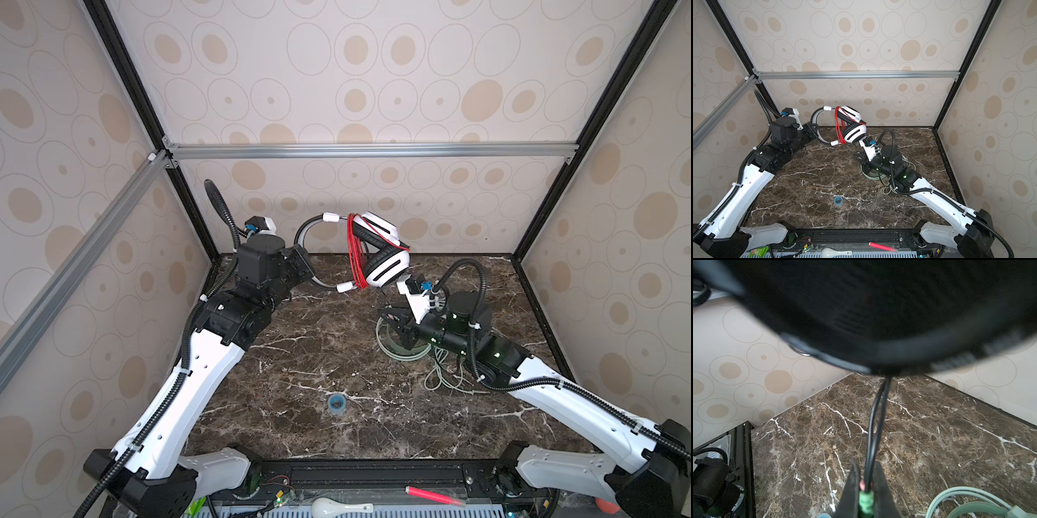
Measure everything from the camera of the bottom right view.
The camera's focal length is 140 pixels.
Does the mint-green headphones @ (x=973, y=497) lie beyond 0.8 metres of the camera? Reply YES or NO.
NO
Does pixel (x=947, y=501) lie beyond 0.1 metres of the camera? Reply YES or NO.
YES
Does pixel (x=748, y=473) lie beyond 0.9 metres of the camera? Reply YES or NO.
NO
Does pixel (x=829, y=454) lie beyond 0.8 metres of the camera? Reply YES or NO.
NO
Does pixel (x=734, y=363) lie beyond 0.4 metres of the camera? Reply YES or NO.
YES
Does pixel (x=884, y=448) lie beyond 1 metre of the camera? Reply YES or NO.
NO
